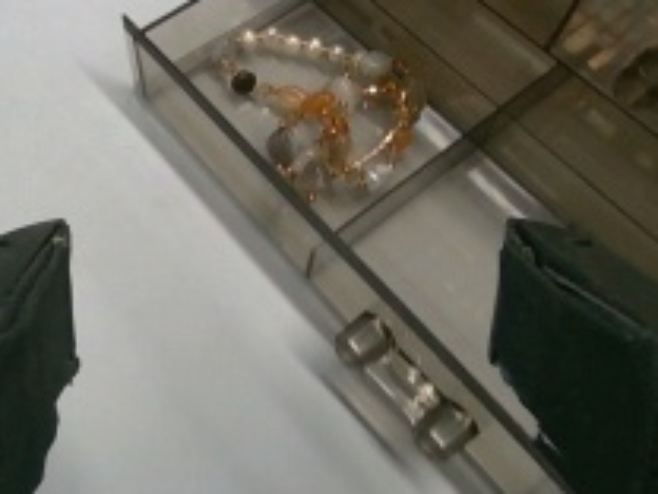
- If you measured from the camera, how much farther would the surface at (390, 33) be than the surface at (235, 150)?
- 5.2cm
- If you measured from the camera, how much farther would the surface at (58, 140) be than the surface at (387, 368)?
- 3.1cm
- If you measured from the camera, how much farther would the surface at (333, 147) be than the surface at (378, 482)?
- 2.5cm
